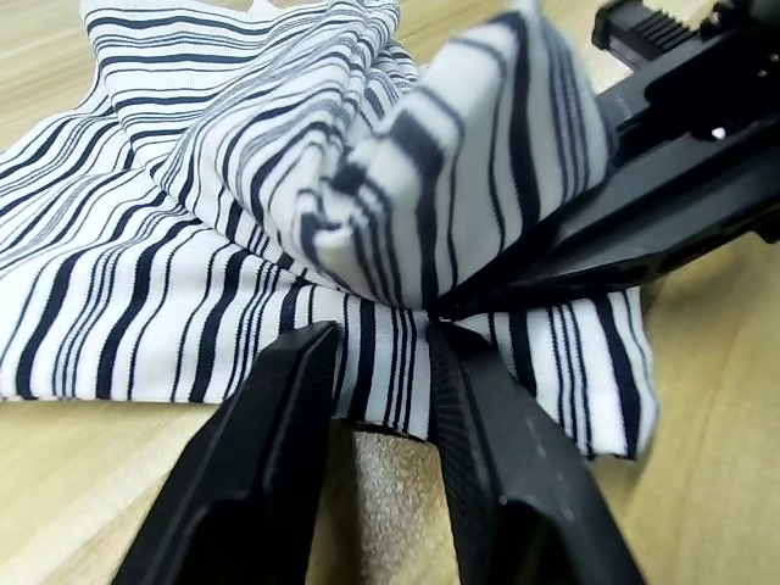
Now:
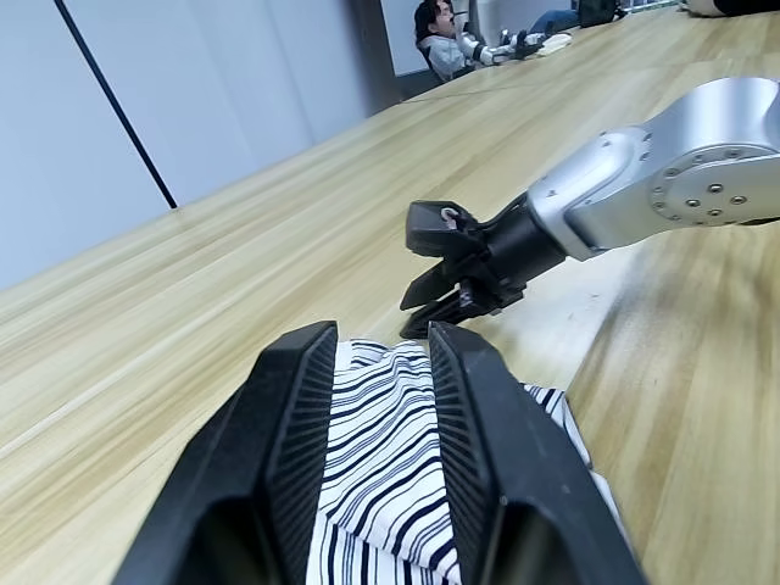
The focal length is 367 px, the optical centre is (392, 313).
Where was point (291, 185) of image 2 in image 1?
out of view
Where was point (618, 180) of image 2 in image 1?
out of view
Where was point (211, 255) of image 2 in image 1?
out of view
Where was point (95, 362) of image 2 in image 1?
out of view
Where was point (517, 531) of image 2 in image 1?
on the gripper
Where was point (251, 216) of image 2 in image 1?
out of view
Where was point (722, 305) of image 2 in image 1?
out of view
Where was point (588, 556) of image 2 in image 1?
on the gripper
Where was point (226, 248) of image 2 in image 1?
out of view
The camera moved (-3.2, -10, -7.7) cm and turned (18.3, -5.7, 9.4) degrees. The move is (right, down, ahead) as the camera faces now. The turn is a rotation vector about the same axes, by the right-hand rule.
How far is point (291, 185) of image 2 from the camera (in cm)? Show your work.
In image 1: out of view, so can't triangulate
Depth by eye ≈ 79.0 cm
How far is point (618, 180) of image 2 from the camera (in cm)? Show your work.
In image 1: out of view, so can't triangulate
Depth by eye ≈ 19.7 cm
